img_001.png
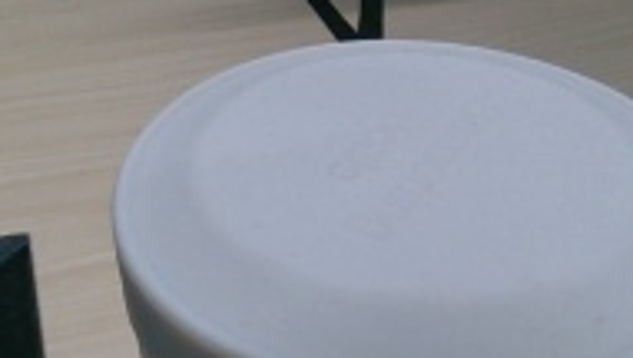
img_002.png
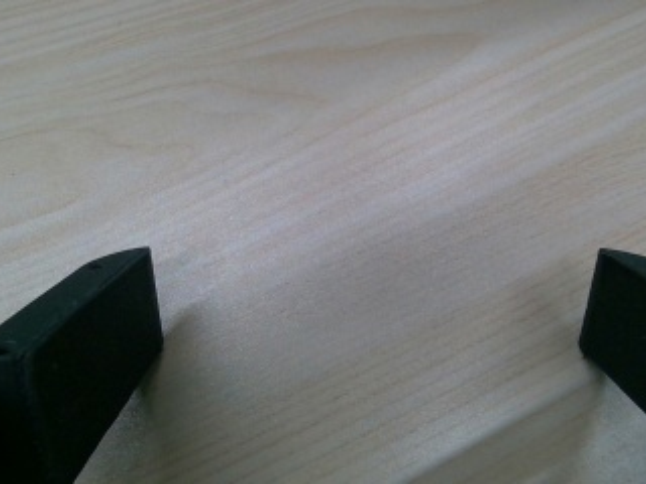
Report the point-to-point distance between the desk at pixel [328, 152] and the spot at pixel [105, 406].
0.114m
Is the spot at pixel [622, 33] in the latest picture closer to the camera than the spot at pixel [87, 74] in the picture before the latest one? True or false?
true
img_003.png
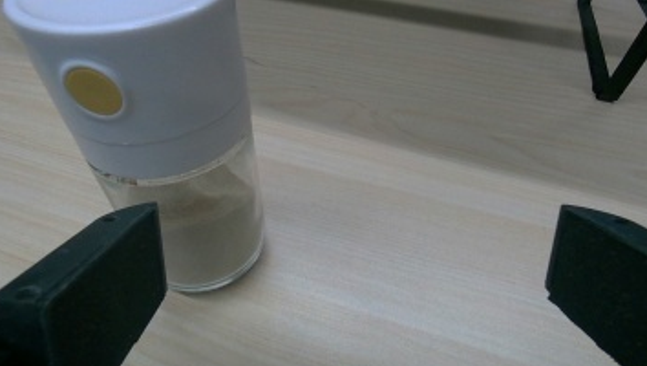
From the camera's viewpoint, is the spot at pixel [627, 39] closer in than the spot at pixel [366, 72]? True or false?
false
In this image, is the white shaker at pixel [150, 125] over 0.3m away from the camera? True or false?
false
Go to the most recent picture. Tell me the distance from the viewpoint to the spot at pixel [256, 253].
0.222m
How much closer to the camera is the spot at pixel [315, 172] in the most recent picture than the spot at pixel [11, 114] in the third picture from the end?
0.090m
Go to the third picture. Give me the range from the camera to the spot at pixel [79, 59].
0.112m
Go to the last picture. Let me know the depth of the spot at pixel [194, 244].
0.182m
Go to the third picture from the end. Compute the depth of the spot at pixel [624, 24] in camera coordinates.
0.465m
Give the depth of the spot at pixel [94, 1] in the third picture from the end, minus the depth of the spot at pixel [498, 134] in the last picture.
0.194m
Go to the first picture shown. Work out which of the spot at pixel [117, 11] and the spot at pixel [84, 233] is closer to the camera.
the spot at pixel [84, 233]
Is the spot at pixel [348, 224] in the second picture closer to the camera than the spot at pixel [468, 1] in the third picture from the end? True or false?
true
